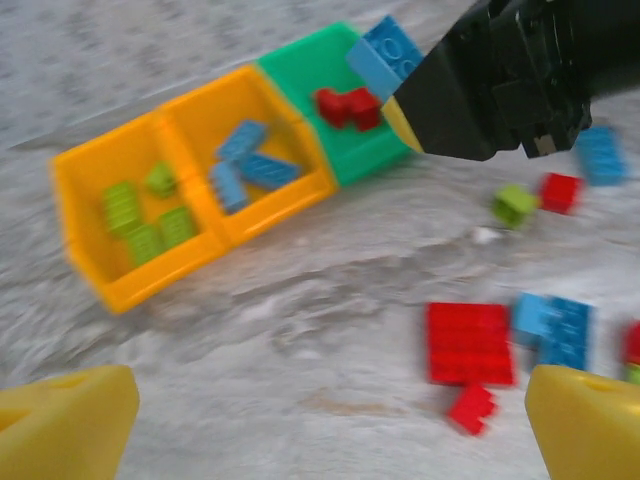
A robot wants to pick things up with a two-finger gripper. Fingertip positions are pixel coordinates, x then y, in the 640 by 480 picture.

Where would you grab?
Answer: [[490, 194], [535, 232]]

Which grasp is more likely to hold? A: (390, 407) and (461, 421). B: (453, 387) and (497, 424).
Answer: B

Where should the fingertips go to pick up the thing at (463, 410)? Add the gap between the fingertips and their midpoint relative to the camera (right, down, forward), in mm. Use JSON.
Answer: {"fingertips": [[442, 392], [498, 434]], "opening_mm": 47, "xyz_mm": [109, 129, 292]}

